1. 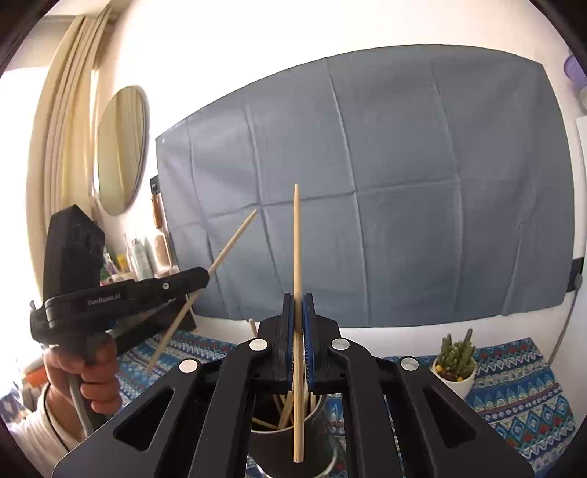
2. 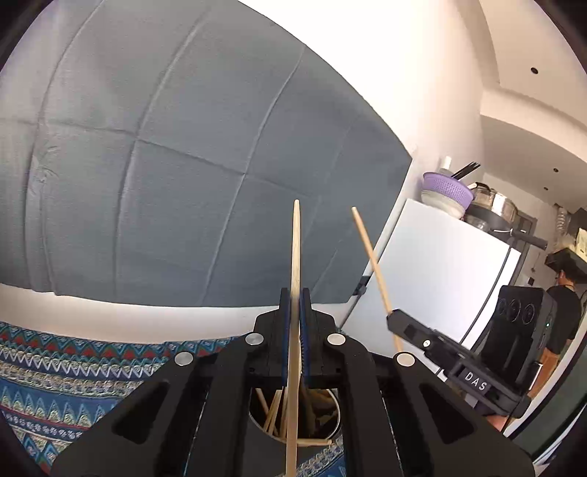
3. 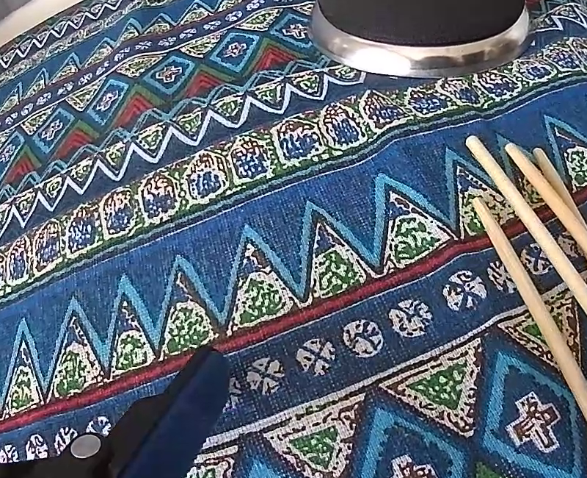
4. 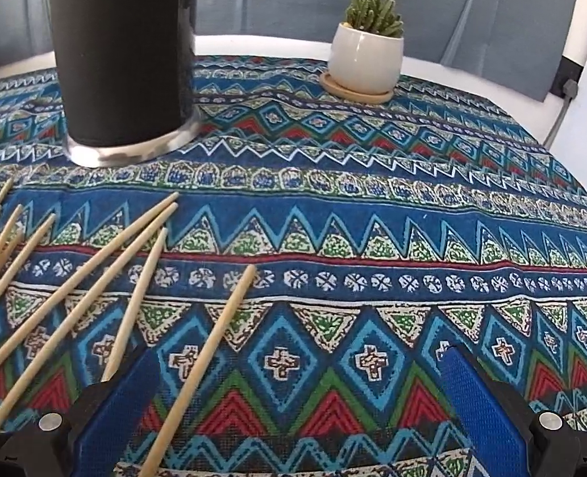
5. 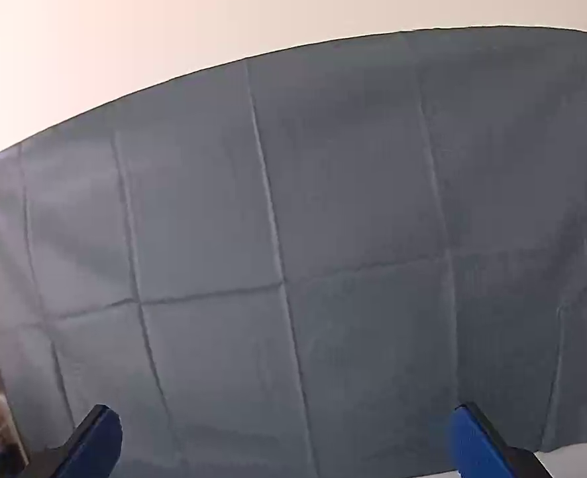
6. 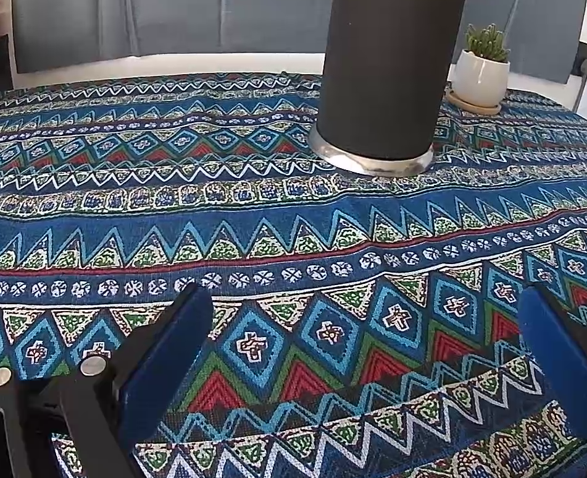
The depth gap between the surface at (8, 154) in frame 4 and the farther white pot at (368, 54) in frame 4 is 92 mm.
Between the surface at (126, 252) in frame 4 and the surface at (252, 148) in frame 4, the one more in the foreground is the surface at (126, 252) in frame 4.
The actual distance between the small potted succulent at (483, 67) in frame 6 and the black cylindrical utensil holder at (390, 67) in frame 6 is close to 256 mm.
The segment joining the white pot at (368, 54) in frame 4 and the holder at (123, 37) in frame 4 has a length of 232 mm.
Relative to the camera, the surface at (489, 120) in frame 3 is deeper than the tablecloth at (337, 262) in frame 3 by 21 mm.
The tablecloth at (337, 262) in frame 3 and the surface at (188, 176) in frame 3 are 70 mm apart.
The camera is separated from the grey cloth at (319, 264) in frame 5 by 501 mm.
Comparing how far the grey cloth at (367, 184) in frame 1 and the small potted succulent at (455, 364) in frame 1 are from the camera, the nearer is the small potted succulent.
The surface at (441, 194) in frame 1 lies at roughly 346 mm from the camera.
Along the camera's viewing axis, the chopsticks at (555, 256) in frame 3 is 116 mm out.
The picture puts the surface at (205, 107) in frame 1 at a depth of 489 mm.
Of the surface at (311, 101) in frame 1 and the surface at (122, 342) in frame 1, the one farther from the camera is the surface at (122, 342) in frame 1.
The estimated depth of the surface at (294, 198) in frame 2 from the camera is 488 mm.
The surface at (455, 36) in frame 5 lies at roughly 471 mm from the camera.
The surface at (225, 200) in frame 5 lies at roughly 518 mm from the camera.
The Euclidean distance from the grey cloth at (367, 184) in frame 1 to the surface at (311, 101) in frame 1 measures 204 mm.
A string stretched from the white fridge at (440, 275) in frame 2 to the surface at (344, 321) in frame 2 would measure 450 mm.
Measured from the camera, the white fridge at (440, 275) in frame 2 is 677 mm away.
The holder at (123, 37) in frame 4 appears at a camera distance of 164 mm.
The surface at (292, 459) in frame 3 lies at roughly 106 mm from the camera.
